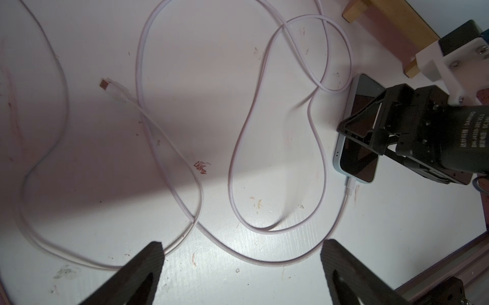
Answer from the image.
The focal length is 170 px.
Does aligning the hand with the plug at (348, 185) involve moving right? Yes
Tell me the gap between the fingertips and the phone at (354, 163). A rough figure will do. 9 inches
How far forward along the gripper's pointing direction does the plug at (348, 185) sit relative to the gripper's fingertips? A rough figure will do. 6 inches
